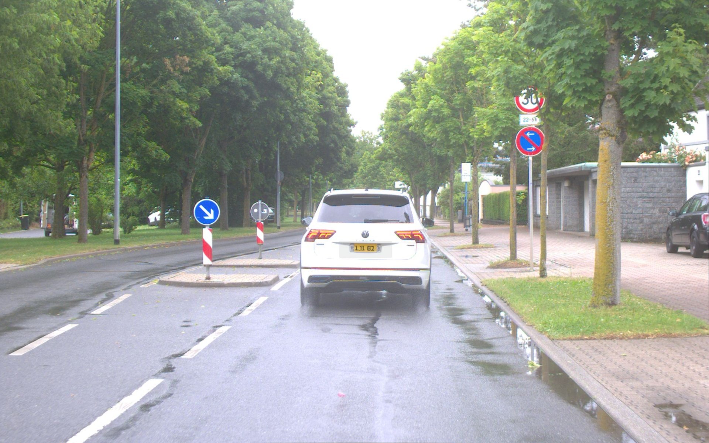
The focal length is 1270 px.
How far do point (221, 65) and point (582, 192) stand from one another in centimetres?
1717

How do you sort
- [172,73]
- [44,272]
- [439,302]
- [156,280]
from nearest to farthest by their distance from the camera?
[439,302], [156,280], [44,272], [172,73]

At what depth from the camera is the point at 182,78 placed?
41.6 metres

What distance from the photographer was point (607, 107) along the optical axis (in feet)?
49.6

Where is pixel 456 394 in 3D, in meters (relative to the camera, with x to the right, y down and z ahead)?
(0.81, 1.37, 9.85)

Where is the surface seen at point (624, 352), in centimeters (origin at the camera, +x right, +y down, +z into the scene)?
(265, 131, 1228)

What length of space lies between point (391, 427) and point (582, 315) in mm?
6642

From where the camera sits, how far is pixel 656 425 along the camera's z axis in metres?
8.50

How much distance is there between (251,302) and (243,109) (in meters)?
32.6

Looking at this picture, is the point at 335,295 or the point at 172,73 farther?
the point at 172,73

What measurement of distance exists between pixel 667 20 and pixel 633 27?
1.16m

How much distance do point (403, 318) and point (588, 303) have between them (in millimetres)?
2351

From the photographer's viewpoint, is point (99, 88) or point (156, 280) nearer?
point (156, 280)

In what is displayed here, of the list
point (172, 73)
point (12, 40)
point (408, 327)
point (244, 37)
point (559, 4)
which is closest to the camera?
point (408, 327)

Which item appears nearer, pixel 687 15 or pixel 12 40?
pixel 687 15

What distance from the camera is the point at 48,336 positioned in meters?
13.5

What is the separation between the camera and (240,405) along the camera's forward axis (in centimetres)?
896

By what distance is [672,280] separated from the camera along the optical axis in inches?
836

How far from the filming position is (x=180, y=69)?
42935 mm

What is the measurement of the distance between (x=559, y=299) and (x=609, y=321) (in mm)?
3340

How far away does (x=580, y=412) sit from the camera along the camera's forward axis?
9.05 meters

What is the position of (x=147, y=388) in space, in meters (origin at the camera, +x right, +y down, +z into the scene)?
(-1.59, 1.33, 9.86)

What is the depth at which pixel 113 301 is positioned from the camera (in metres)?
17.9
